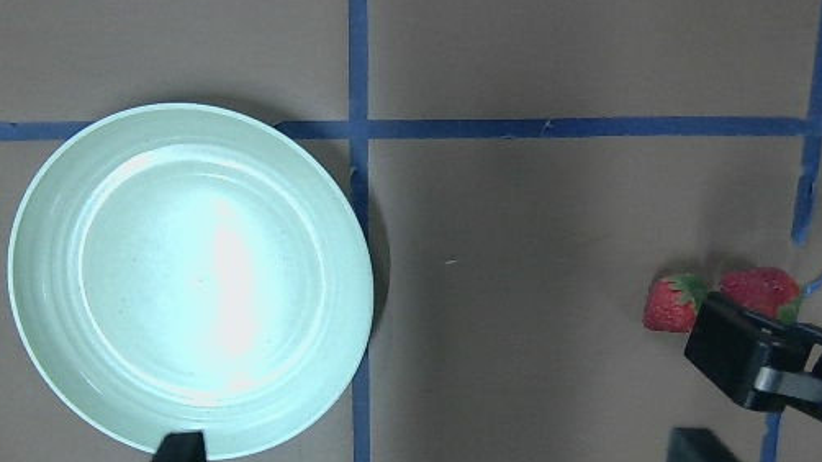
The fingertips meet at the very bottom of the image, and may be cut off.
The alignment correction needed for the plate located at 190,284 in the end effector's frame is 12 centimetres left and 3 centimetres down.
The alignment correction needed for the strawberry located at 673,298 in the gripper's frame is 14 centimetres right and 3 centimetres down.
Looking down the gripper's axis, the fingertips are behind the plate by 26 centimetres.
